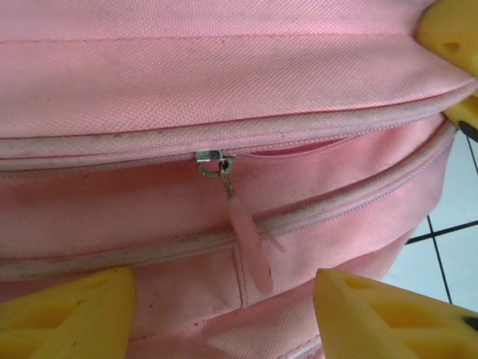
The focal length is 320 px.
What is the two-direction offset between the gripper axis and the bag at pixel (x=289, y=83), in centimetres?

right 1.9 and up 5.4

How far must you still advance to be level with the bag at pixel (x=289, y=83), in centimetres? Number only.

2.3

